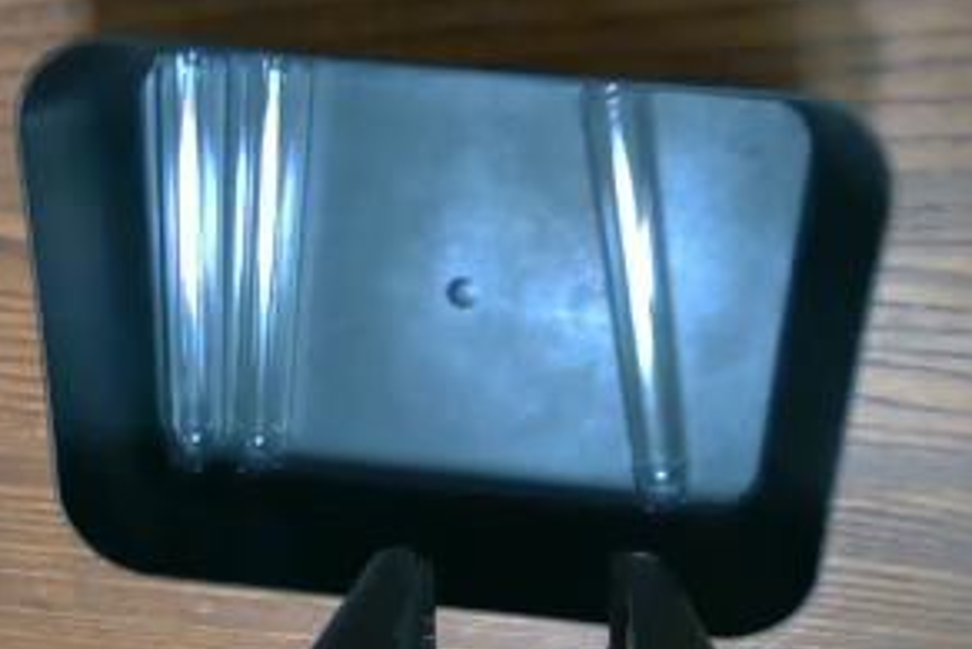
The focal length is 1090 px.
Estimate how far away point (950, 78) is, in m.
0.251
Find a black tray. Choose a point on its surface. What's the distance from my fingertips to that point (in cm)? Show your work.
Where the fingertips would meet: at (524, 618), depth ~ 9.9 cm
Black tray: at (797, 474), depth ~ 27.0 cm
Ahead = object depth - fingertip depth = 27.0 - 9.9 = 17.1 cm
Right of the fingertips ~ 6.8 cm
Down from the fingertips ~ 1.7 cm
Total distance = sqrt(ahead**2 + right**2 + down**2) = sqrt(17.1**2 + 6.8**2 + 1.7**2) = 18.5 cm
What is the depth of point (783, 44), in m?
0.251
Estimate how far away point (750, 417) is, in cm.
28.1
